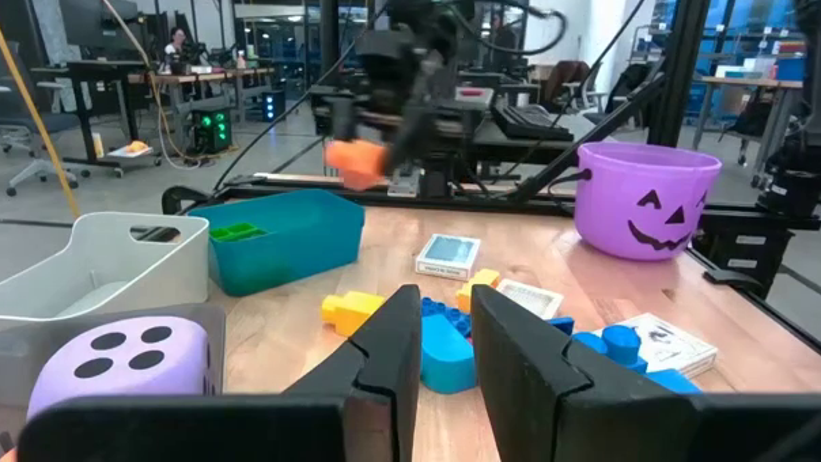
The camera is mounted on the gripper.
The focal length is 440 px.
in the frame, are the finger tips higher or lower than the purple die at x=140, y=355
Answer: higher
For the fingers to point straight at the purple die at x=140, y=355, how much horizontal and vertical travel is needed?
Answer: 15.6 cm left; 9.8 cm down
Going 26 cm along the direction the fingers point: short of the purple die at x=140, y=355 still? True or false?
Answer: false
